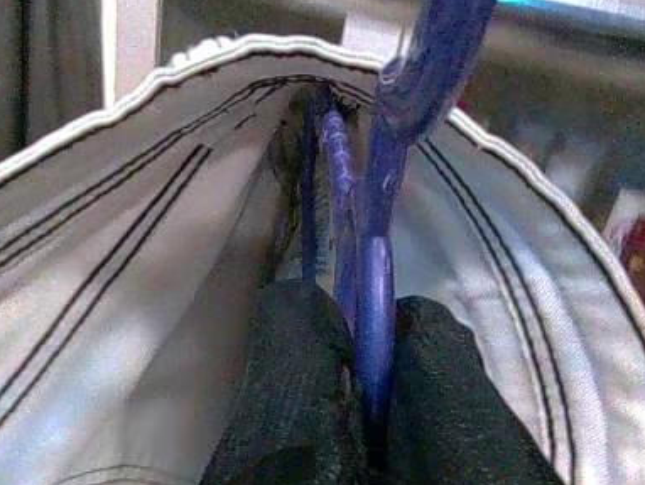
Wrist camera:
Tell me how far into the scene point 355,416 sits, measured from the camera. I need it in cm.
Maybe 6.8 cm.
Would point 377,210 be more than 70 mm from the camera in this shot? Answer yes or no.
Yes
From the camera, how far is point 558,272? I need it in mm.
Roughly 141 mm.
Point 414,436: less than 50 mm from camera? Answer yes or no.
No
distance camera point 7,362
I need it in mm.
About 157 mm.
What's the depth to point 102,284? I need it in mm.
Roughly 158 mm.
